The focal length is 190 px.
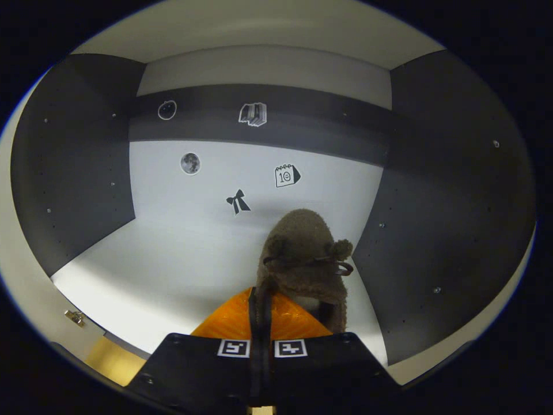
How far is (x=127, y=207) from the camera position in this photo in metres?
0.316

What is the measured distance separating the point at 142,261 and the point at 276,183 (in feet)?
0.911

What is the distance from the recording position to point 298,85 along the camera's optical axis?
23.9cm

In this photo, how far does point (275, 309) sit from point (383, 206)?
0.840 feet

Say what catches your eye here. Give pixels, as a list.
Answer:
- fuzzy brown shoe [305,253]

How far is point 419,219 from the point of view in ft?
0.571

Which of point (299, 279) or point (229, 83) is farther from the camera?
point (229, 83)

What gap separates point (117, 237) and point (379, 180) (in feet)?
1.725

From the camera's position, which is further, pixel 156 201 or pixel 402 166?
pixel 156 201

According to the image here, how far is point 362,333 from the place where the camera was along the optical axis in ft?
0.547

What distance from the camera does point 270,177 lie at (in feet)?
1.000

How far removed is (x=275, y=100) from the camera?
0.252m

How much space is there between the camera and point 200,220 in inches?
13.56

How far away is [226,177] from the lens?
308mm

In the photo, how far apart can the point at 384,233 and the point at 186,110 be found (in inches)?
16.10

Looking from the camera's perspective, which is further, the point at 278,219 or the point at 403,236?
the point at 278,219

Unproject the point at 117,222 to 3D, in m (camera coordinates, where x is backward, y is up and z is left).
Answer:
(-0.286, -0.034, 0.340)

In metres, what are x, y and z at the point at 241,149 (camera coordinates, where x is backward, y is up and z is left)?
(-0.288, 0.110, 0.056)
